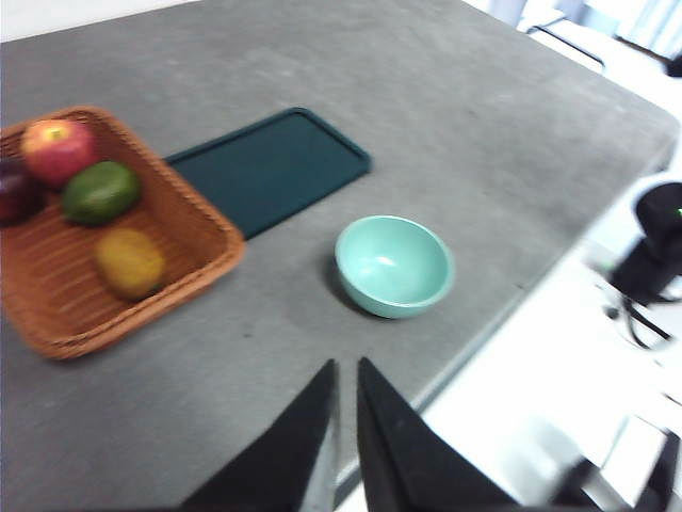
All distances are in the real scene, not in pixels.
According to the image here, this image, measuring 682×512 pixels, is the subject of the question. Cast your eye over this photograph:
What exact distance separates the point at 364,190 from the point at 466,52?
18.77 inches

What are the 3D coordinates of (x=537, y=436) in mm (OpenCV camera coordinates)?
(174, 166, 449)

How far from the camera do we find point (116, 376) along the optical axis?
42.4 centimetres

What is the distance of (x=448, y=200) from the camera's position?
651mm

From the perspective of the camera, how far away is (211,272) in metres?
0.437

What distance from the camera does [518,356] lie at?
50.6cm

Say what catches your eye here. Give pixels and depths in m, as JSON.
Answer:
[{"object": "basket", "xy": [204, 240], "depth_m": 0.485}, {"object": "green fruit", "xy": [101, 191], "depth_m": 0.485}, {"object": "yellow-brown fruit", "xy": [131, 264], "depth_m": 0.436}]

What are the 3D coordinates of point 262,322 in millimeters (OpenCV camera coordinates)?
(-86, 66, 482)

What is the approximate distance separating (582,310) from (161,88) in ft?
2.105

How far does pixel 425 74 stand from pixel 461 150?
21.4 centimetres

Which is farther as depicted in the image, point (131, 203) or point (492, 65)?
point (492, 65)

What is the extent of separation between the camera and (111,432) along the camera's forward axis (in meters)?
0.394

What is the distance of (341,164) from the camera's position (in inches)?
25.94

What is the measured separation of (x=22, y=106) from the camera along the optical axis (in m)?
0.638

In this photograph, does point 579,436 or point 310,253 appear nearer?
point 579,436

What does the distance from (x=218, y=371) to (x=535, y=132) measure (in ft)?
2.070

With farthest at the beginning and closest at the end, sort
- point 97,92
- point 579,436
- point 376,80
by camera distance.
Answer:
point 376,80
point 97,92
point 579,436

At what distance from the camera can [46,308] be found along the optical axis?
17.15 inches
